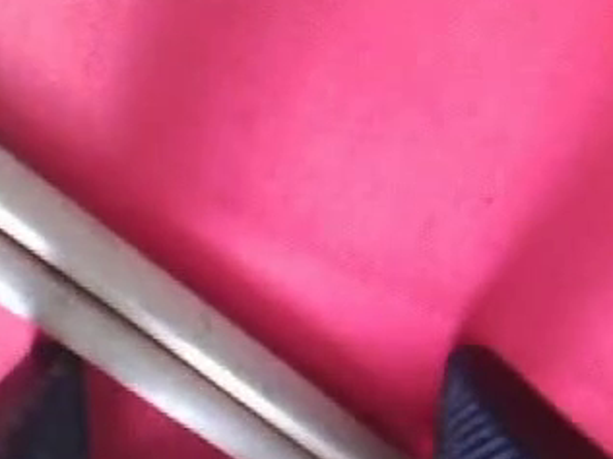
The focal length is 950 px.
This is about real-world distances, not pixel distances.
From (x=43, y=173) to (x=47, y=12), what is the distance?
0.018 metres

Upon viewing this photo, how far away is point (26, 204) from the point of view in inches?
3.93

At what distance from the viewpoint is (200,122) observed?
0.101 m

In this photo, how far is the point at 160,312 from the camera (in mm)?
108

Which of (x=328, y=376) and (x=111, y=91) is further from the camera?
(x=328, y=376)

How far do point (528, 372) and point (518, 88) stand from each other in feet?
0.131

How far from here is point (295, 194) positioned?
0.107 m

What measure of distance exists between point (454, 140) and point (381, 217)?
0.012 m

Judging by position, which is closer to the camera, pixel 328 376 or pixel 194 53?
pixel 194 53

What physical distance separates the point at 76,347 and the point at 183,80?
0.034m

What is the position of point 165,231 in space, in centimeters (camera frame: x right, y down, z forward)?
(-1.6, 0.0, 10.7)

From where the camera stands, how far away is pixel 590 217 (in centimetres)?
11.3

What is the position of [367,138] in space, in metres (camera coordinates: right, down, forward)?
(0.007, -0.010, 0.104)

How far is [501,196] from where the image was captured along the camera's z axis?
0.110 meters

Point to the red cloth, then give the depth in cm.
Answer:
(456, 16), 9.8 cm

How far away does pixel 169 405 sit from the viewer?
4.51 inches

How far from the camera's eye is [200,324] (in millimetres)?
111
